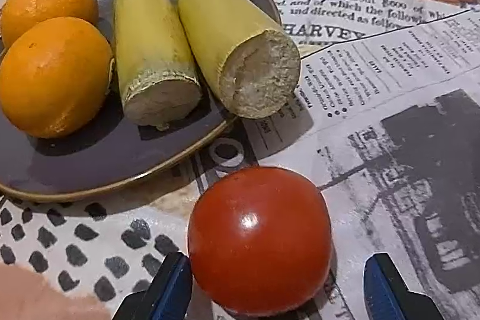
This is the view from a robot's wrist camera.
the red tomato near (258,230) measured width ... 4.4 centimeters.
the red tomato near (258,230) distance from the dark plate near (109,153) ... 9.1 centimeters.
